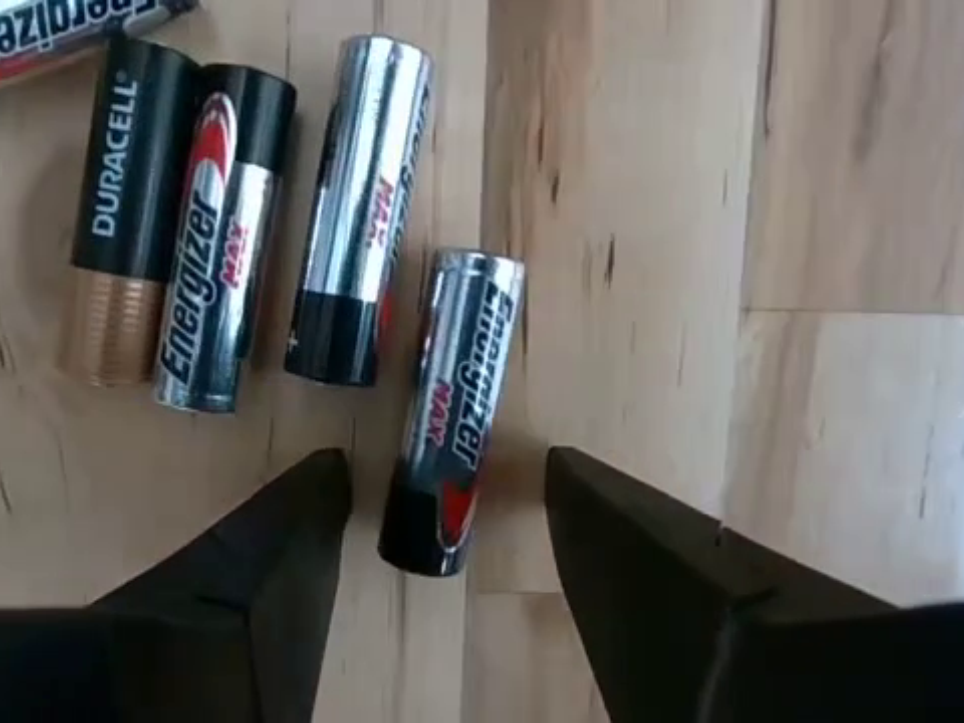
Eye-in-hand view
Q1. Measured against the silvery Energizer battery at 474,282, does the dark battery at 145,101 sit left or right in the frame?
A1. left

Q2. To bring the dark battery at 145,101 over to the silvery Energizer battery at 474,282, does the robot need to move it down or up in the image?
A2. down

